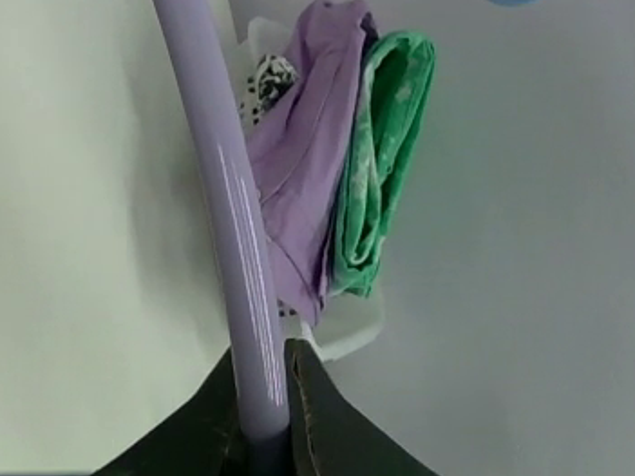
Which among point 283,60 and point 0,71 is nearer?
point 0,71

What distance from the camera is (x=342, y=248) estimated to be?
0.644m

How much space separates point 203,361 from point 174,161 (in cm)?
19.9

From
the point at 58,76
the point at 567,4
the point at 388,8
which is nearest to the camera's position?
the point at 58,76

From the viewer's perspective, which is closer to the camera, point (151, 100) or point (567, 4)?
point (151, 100)

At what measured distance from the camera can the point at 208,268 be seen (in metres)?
0.726

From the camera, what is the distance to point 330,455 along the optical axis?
0.087 metres

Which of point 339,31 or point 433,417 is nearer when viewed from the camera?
point 339,31

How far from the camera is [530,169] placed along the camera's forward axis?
0.852 meters

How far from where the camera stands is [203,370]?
2.218 feet

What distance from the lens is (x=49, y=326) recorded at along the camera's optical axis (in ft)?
1.628

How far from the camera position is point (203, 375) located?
674 mm

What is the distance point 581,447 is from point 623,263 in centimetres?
22.7

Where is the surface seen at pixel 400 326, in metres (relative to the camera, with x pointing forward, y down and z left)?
(0.918, 0.115, -0.106)

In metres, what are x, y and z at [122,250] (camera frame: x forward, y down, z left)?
(0.595, 0.011, 0.168)

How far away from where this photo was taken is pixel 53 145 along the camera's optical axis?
1.770 ft

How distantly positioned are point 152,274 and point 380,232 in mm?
230

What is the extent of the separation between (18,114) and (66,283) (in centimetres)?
13.0

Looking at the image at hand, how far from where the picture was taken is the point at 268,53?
0.662 metres

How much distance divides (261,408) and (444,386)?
0.849 m

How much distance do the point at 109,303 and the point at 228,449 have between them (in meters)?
0.502

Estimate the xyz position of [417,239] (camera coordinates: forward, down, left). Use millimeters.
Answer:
(904, 3, -124)

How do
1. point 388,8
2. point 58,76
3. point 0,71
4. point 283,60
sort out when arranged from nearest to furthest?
point 0,71 → point 58,76 → point 283,60 → point 388,8
